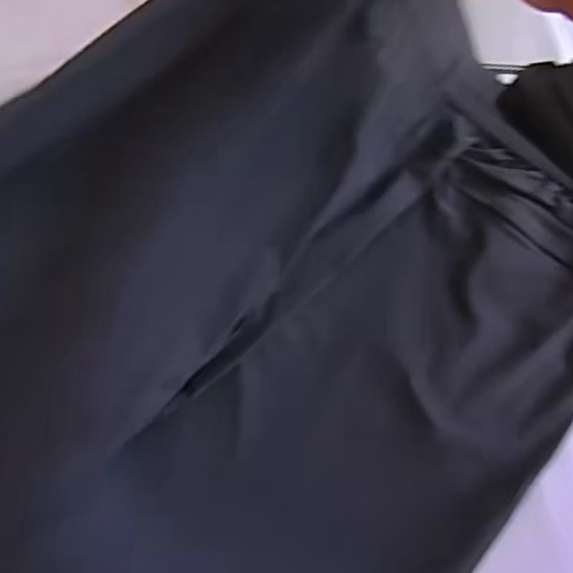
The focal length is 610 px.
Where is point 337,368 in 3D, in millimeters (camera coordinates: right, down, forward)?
(42, 66, 505)

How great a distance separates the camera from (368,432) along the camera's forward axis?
1.615ft

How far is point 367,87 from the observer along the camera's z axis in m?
0.46

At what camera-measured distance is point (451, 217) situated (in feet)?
1.66

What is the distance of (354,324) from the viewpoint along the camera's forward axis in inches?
20.00

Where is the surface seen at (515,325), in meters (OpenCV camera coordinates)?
(0.183, 0.030, 0.486)

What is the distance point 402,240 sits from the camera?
51.2cm

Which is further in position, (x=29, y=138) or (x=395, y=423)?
(x=395, y=423)

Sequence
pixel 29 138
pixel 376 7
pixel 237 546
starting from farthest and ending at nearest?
pixel 237 546 → pixel 376 7 → pixel 29 138

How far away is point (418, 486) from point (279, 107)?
306mm

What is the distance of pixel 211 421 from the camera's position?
0.50 m

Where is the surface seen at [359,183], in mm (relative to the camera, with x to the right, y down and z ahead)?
(60, -86, 492)

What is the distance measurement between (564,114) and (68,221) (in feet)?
1.03

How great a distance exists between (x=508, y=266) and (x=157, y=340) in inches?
11.38

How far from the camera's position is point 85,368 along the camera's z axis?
47.2cm

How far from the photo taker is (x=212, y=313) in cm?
49.2

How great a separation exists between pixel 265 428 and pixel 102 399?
0.425 ft

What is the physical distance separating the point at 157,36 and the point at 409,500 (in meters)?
0.38

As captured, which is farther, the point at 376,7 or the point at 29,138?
the point at 376,7

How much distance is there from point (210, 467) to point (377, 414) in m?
0.14

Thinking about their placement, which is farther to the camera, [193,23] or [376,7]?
[376,7]

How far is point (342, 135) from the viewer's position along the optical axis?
46.7cm

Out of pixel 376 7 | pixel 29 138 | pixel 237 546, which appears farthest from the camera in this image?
pixel 237 546
